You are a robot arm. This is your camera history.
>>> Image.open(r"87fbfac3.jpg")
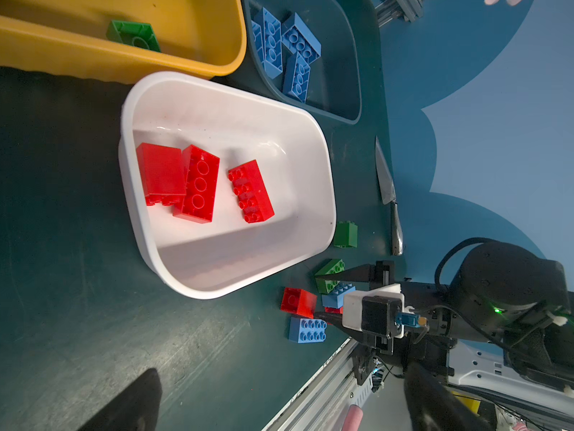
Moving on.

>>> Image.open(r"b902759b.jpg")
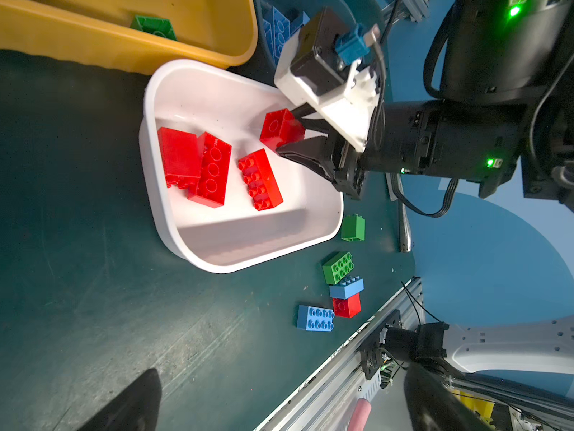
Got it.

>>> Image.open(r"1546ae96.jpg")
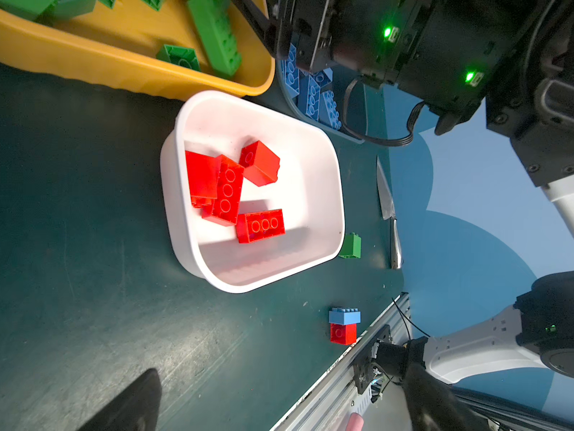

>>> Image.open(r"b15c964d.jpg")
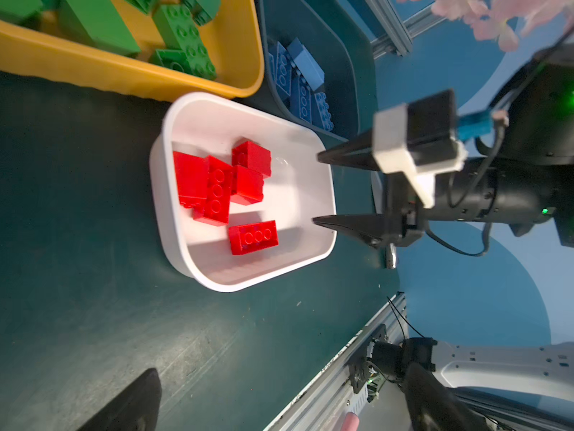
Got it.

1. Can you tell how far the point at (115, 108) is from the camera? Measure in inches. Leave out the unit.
8.4
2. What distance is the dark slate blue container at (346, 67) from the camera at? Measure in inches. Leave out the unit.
17.9
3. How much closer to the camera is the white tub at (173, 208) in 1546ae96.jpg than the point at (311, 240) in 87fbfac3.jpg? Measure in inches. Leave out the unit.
5.1
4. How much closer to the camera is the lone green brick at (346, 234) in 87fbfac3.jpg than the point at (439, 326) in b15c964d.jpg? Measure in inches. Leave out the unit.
11.8
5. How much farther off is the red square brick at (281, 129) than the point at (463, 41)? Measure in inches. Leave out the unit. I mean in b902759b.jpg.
4.2
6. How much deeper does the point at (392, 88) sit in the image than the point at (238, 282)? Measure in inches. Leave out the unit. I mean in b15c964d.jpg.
21.3
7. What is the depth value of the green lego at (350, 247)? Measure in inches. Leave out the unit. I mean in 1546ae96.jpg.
17.8
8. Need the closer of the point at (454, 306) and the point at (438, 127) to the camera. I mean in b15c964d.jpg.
point at (438, 127)
